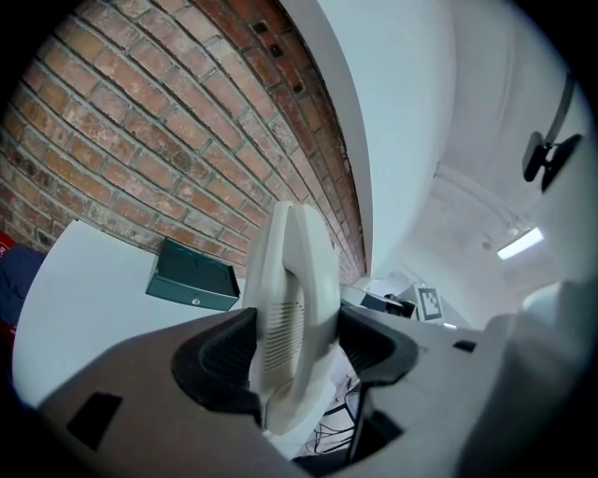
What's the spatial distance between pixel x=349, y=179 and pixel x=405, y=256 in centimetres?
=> 299.0
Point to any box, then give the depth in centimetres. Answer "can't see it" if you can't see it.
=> x=192, y=277, 30.4 cm
